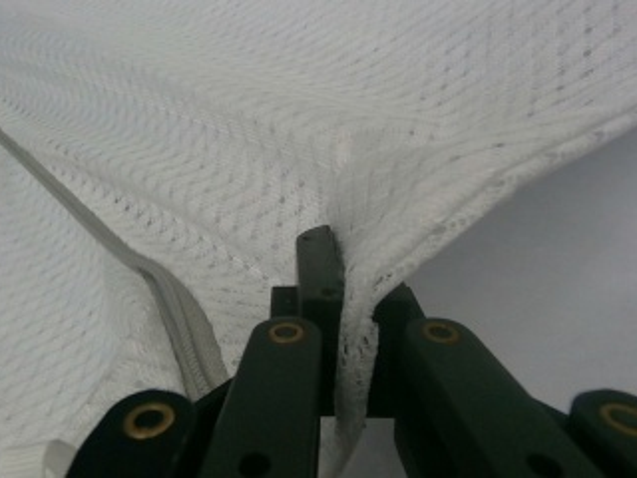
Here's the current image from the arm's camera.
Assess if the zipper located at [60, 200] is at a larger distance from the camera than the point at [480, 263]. yes
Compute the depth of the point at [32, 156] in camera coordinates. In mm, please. about 208 millimeters
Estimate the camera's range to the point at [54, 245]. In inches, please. about 7.2 inches
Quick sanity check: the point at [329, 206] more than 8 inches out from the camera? no
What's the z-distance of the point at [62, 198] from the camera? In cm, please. about 19.1 centimeters
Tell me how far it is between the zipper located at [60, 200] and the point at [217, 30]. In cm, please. about 11.1 centimeters
